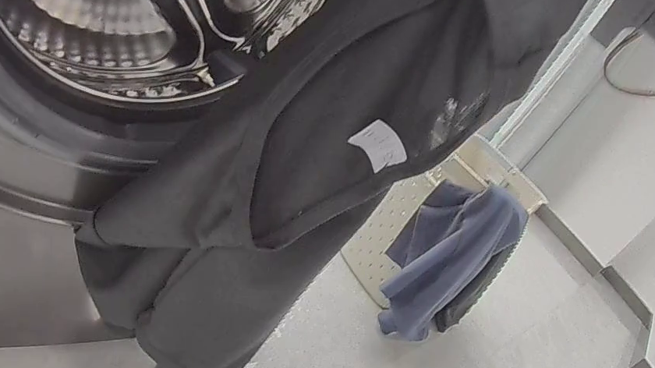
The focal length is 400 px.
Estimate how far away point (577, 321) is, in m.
1.405
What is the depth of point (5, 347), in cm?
40.5
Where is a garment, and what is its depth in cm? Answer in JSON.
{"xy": [197, 256], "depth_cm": 30.2}
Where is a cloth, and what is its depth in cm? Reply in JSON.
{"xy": [457, 231], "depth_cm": 67.3}
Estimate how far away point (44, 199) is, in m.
0.300
